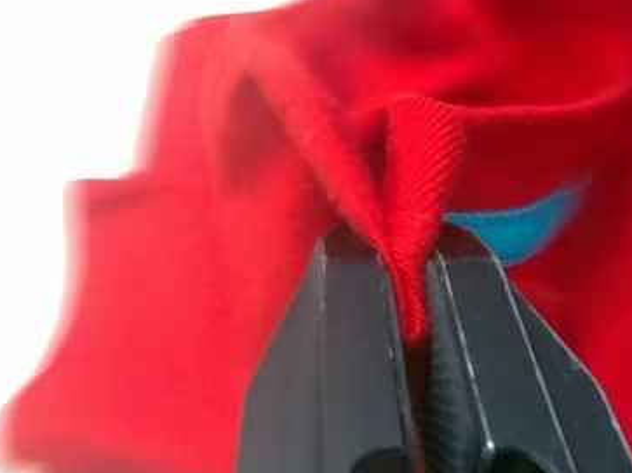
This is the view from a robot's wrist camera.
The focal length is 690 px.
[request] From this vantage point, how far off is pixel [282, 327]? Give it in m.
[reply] 0.071
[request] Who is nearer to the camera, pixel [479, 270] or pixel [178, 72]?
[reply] pixel [479, 270]
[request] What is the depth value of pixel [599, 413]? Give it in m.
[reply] 0.063
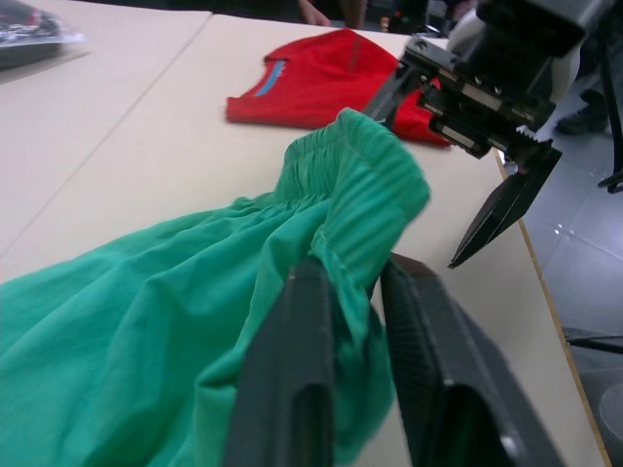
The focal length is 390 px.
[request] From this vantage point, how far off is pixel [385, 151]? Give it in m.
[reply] 0.093
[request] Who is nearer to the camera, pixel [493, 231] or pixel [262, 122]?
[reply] pixel [493, 231]
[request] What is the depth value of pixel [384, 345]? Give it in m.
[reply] 0.082
